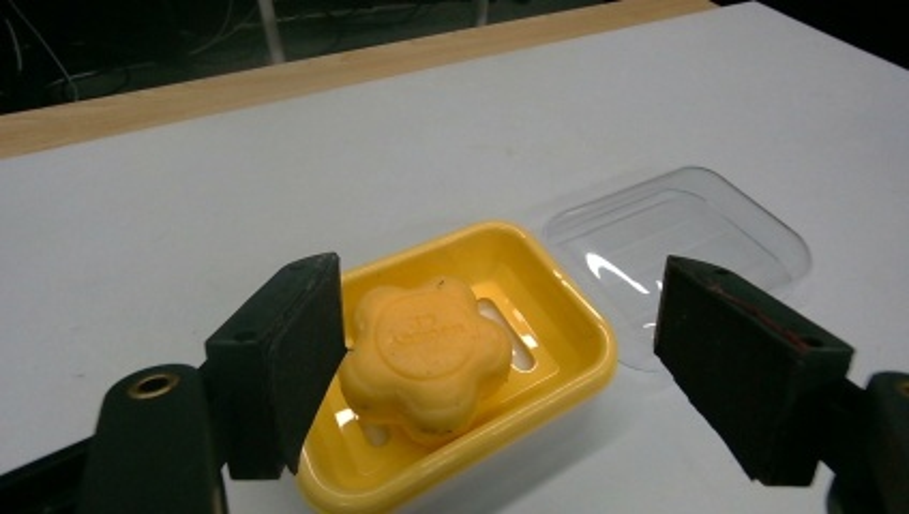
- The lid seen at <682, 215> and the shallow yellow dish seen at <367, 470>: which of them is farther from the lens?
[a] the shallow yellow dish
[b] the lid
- [b]
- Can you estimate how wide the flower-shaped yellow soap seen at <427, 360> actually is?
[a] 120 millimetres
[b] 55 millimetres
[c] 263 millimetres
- [b]
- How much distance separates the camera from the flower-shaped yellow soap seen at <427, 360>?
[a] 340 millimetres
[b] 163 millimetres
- [b]
